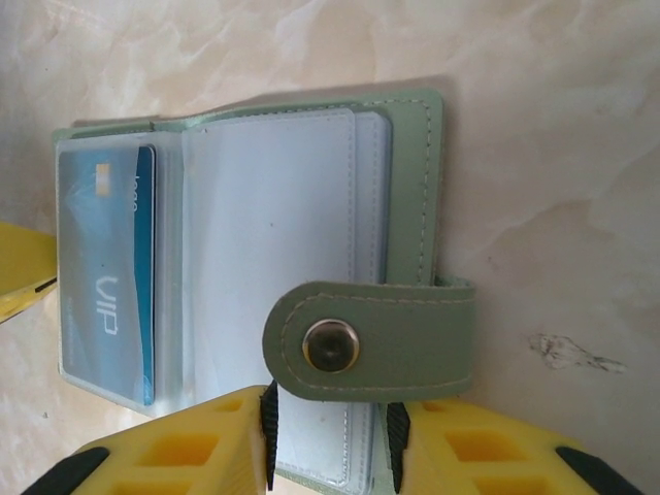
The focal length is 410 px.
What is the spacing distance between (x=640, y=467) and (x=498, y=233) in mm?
52

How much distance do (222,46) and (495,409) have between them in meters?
0.12

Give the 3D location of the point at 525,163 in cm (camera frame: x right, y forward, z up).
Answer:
(4.0, 8.3, 1.8)

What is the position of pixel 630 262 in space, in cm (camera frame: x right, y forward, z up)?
(5.6, 7.5, -0.2)

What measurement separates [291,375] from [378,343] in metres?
0.02

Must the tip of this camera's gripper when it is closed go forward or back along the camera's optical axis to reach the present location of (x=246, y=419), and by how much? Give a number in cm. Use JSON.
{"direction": "back", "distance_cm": 2.0}

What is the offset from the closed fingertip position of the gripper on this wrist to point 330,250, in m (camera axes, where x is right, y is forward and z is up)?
(-0.001, 0.003, 0.036)

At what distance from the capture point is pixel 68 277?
153 millimetres

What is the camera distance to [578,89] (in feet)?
0.26

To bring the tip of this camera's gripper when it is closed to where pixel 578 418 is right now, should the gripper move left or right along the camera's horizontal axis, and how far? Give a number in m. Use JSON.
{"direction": "right", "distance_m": 0.050}

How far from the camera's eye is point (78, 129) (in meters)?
0.16

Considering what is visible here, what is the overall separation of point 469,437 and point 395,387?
1.5 centimetres

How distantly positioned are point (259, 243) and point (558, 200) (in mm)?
70

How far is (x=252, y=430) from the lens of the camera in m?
0.07

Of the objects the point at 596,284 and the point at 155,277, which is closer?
the point at 596,284

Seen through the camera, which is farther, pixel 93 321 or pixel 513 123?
pixel 93 321

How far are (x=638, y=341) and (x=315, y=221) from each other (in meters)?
0.07

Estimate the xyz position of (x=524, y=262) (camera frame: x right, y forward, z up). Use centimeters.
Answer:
(4.1, 8.5, -0.2)

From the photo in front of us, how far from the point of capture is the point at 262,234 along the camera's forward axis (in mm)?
106

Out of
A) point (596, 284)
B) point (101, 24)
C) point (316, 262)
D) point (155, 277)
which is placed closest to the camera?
point (596, 284)

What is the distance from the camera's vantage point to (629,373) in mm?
76

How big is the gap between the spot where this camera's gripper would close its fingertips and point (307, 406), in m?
0.01

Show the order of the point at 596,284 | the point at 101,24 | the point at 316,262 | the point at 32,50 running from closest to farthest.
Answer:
the point at 596,284, the point at 316,262, the point at 101,24, the point at 32,50

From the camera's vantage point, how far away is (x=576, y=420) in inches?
3.21

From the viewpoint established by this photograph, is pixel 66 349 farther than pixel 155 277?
Yes

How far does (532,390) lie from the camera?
0.280 feet

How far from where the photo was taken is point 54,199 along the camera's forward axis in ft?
0.60
